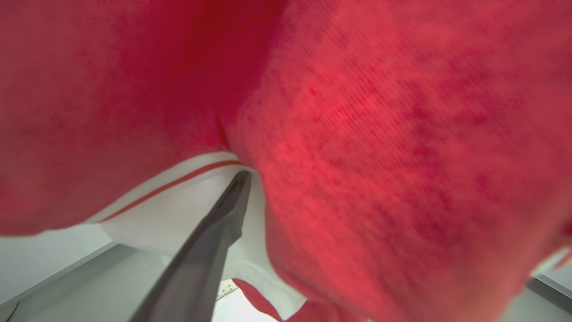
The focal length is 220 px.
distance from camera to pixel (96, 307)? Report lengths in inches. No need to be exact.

Depth: 18 in.

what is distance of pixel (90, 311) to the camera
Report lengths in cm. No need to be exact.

It's roughly 45 cm from the lens.

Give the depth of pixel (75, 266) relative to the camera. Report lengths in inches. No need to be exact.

Looks like 19 in.

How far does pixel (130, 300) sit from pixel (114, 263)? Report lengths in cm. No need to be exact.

Somewhere around 12 cm.

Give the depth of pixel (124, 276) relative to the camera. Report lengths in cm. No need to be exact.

Approximately 52 cm.

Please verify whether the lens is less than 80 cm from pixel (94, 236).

yes

